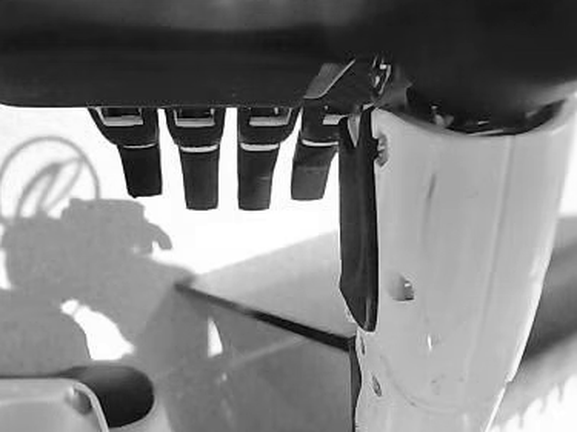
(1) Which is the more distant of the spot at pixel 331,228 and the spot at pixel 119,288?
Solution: The spot at pixel 331,228.
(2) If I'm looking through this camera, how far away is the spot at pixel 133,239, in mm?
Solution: 609 millimetres.
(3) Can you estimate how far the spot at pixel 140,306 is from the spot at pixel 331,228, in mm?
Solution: 282 millimetres.
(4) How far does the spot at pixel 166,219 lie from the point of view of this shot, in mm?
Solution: 628 millimetres.
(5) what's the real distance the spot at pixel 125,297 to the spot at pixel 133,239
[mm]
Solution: 73 millimetres.
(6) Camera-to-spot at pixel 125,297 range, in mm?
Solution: 595 millimetres.
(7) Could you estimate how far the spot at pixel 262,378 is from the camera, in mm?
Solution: 644 millimetres.
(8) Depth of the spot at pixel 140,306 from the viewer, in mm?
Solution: 600 millimetres.
